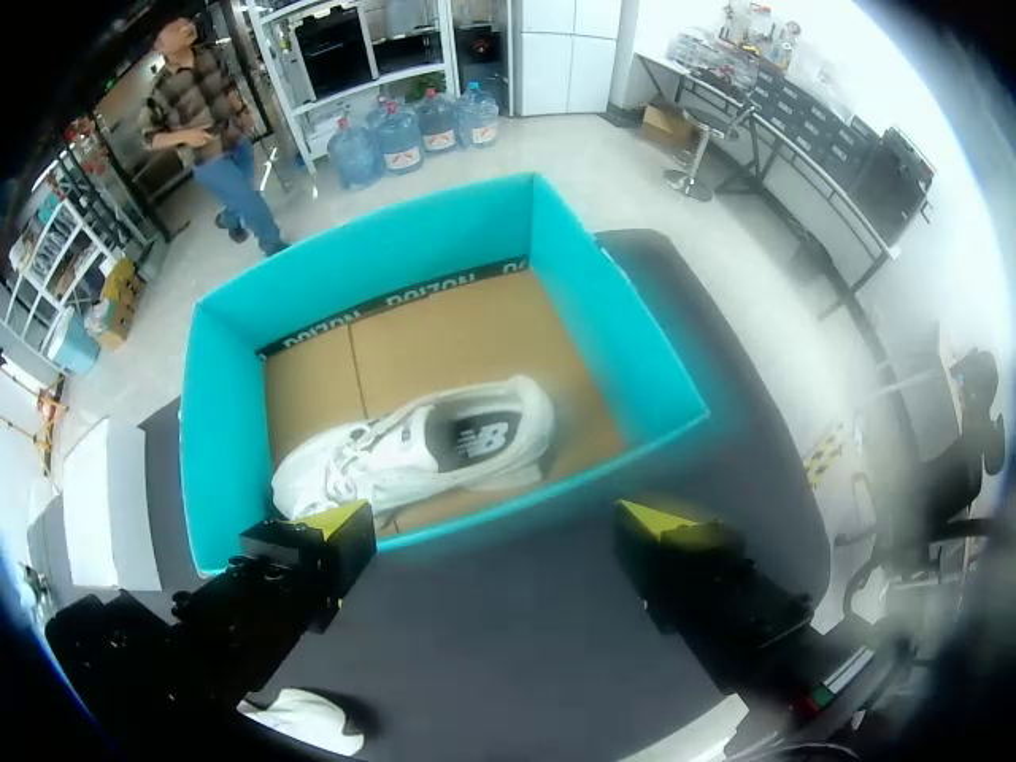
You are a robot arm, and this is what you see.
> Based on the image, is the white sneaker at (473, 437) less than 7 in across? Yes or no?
yes
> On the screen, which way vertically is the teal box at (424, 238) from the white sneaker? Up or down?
up
